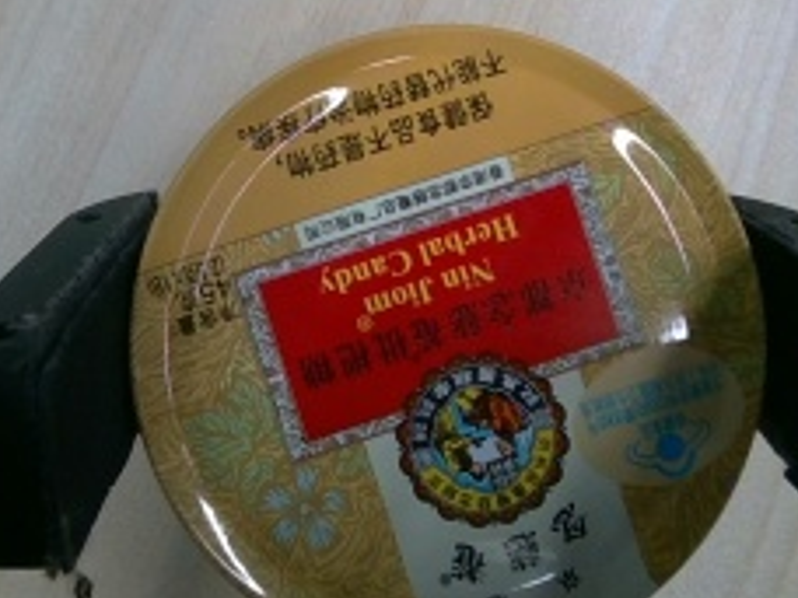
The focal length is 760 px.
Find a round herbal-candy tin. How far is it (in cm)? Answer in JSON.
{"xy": [446, 323], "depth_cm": 8.0}
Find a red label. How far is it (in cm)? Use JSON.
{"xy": [484, 285], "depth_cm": 8.0}
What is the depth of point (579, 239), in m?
0.081
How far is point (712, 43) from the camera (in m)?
0.138
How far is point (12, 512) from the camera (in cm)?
6.8
